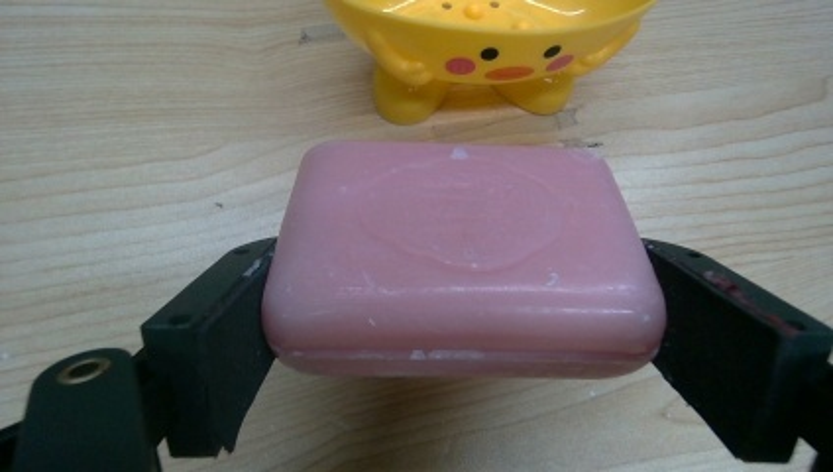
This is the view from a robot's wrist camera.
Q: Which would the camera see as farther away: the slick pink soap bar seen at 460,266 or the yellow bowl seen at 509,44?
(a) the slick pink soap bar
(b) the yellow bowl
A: (b)
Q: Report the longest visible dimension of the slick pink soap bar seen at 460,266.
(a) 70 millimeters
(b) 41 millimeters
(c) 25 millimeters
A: (a)
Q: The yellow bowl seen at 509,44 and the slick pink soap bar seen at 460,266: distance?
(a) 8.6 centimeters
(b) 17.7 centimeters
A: (a)
